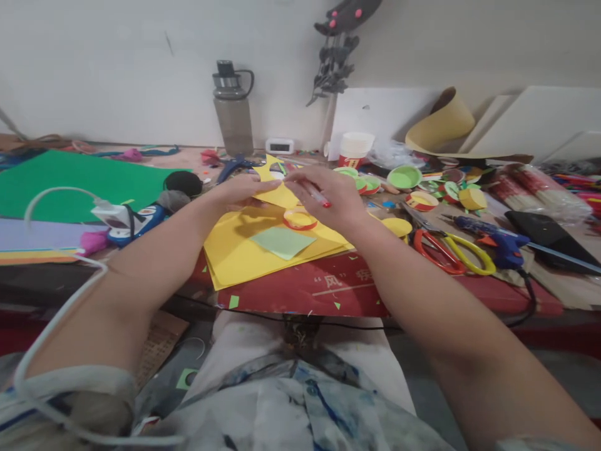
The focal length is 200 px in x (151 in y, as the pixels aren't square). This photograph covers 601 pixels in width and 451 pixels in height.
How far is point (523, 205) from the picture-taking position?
0.463 metres

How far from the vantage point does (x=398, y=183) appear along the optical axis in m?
0.475

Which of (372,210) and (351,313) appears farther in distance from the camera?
(372,210)

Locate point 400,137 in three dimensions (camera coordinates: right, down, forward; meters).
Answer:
(0.249, -0.293, 0.532)

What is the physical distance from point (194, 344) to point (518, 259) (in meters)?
1.118

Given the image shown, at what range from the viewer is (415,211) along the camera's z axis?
410 millimetres

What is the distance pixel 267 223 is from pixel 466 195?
0.415 m

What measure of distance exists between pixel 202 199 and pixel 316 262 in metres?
0.207

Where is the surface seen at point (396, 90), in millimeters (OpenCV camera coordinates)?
(221, -417, 495)

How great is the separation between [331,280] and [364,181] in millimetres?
304

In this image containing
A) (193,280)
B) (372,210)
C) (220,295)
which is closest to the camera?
(220,295)

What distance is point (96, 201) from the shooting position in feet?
0.792

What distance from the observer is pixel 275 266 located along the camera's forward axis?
0.279 meters

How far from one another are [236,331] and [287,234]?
0.331 metres

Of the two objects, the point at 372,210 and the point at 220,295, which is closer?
the point at 220,295

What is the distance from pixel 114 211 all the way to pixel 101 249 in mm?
109

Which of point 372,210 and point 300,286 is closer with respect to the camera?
point 300,286

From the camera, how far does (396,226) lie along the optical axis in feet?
1.196

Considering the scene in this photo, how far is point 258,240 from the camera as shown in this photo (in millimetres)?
320

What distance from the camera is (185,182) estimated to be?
399mm

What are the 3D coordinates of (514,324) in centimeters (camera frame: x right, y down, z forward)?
(29.1, 17.9, 29.7)

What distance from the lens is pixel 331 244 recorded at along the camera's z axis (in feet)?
1.068

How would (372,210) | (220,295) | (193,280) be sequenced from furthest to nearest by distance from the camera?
(372,210) → (193,280) → (220,295)
